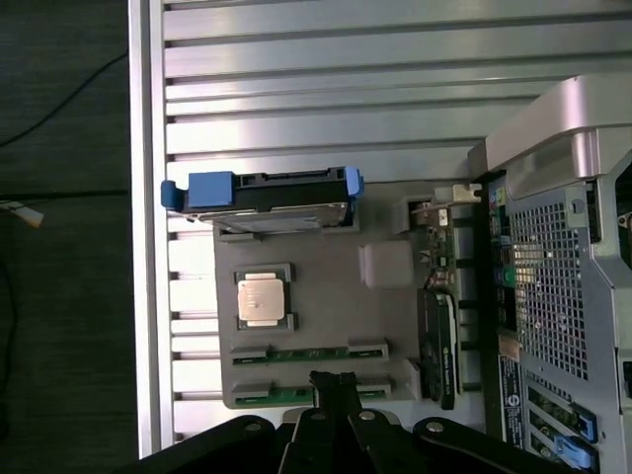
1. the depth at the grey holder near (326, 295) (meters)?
0.374
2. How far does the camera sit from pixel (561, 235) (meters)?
0.251
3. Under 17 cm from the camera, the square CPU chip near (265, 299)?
No
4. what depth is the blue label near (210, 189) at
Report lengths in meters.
0.229
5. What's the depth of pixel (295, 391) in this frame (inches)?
14.3
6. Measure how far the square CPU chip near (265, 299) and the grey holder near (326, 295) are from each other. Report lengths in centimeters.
5.8
